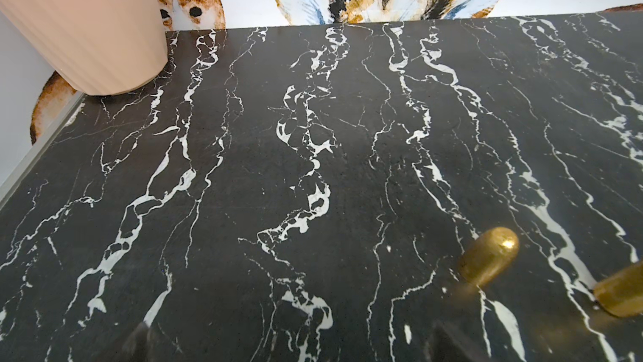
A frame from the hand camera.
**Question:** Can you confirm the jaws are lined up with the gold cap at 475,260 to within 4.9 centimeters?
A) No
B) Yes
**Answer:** A

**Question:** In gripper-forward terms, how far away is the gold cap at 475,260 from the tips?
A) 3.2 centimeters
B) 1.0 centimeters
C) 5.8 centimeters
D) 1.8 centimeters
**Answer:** C

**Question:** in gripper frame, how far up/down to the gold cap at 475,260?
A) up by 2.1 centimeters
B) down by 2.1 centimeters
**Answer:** B

